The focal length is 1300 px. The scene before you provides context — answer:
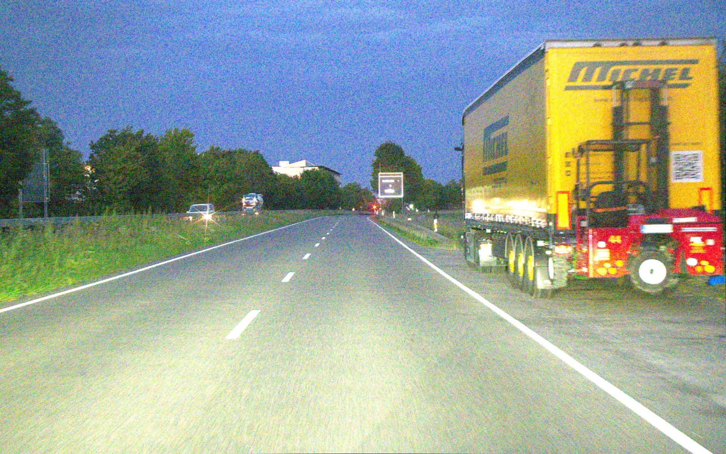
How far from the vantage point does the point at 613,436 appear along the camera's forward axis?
339 inches

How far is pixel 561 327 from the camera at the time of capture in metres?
16.5

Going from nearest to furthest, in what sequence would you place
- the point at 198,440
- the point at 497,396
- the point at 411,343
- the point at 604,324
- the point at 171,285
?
the point at 198,440, the point at 497,396, the point at 411,343, the point at 604,324, the point at 171,285

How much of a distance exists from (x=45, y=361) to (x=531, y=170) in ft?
38.3

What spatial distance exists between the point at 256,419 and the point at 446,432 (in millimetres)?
1430

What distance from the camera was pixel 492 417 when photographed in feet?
31.0

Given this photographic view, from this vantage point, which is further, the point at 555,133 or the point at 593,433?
the point at 555,133

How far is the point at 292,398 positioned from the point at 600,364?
3.80 metres

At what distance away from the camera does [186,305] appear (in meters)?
19.3

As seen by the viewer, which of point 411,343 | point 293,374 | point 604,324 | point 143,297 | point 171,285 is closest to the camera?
point 293,374

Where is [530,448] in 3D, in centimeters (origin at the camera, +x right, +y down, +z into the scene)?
(108, 142, 820)

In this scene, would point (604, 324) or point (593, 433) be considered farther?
point (604, 324)

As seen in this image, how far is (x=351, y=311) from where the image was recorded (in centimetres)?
1866

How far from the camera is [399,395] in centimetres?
1045

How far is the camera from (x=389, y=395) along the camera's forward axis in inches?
411

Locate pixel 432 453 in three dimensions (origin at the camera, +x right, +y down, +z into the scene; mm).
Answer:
(446, 1424, 8042)

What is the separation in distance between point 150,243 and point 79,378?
987 inches

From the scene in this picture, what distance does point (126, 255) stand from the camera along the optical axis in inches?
1204

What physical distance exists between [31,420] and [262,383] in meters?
2.35

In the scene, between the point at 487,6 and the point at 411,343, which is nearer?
the point at 411,343

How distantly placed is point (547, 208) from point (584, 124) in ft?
5.70

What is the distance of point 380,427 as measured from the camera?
29.3 ft

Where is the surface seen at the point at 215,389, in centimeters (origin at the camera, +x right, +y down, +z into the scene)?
(-119, 136, 1063)
